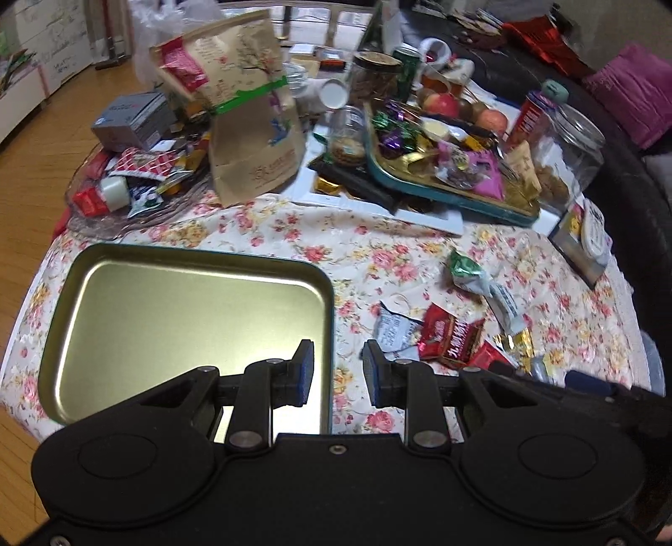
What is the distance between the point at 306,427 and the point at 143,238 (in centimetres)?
28.0

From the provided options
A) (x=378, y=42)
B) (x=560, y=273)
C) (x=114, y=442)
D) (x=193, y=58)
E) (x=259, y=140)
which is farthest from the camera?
(x=378, y=42)

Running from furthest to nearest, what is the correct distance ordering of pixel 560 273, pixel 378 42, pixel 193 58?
pixel 378 42
pixel 560 273
pixel 193 58

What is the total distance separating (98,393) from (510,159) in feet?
2.359

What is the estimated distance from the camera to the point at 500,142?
47.3 cm

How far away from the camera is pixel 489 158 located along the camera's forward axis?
0.418 meters

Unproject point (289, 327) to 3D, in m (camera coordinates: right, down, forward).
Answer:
(-0.051, 0.055, 0.313)

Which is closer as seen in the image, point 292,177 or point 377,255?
point 377,255

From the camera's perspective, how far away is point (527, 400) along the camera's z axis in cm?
7.1

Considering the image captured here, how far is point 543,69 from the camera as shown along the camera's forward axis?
37.26 inches

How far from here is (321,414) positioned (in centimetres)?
27.1

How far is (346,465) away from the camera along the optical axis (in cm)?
5.4

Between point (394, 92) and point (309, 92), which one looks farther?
point (394, 92)

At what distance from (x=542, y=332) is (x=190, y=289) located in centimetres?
44.2

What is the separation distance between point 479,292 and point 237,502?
35.4 cm

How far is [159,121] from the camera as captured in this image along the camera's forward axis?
357 millimetres

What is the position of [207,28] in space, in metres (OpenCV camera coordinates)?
(-0.158, -0.295, 0.265)

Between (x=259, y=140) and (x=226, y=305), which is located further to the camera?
(x=259, y=140)

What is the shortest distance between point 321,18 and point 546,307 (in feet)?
8.144

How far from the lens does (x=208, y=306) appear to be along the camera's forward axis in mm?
310

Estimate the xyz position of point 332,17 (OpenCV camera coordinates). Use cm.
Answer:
(-5.3, -186.4, 172.0)

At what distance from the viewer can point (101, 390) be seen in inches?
9.36

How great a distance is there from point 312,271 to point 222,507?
0.291 meters
